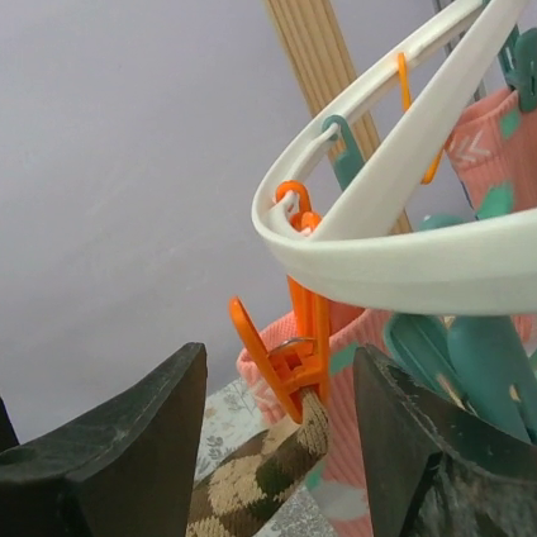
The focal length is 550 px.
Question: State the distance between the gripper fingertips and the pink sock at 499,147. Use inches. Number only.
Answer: 8.7

